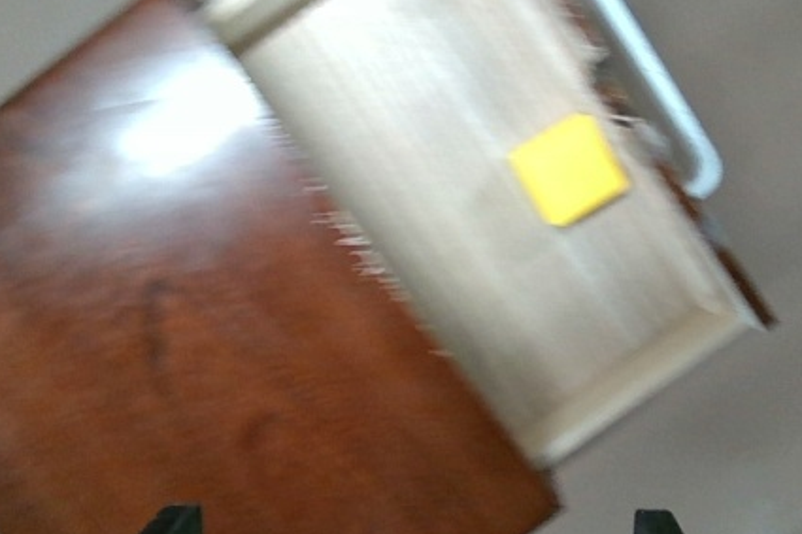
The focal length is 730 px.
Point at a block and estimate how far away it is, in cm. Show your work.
Pixel: (570, 166)
Edge pixels: (527, 196), (610, 146)
Size in the image = √((610 − 527)² + (196 − 146)²) = 97 px
Actual size ≈ 5.6 cm
Depth = focal length × actual size / size in the image = 730 × 5.6 / 97 = 42.1 cm
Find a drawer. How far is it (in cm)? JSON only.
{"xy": [425, 112], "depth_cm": 45.5}
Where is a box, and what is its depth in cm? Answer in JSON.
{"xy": [142, 297], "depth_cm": 37.2}
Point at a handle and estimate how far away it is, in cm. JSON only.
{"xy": [640, 74], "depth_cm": 44.0}
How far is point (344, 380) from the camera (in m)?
0.38
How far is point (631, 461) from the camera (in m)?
0.62
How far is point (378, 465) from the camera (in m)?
0.39
